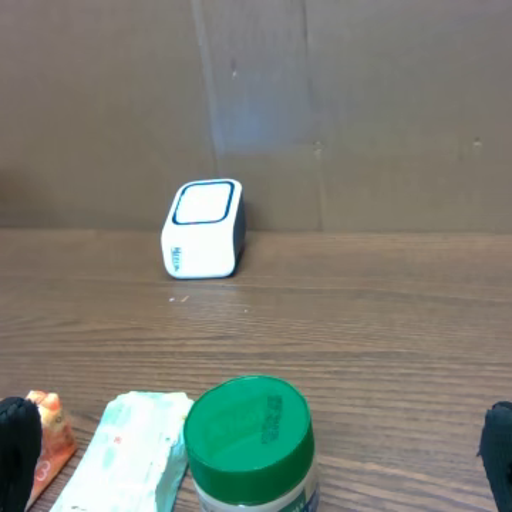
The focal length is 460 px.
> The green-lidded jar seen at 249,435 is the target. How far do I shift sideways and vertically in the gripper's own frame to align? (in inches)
left: 0.3 inches; down: 4.1 inches
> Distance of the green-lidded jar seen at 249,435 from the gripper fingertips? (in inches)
5.6 inches
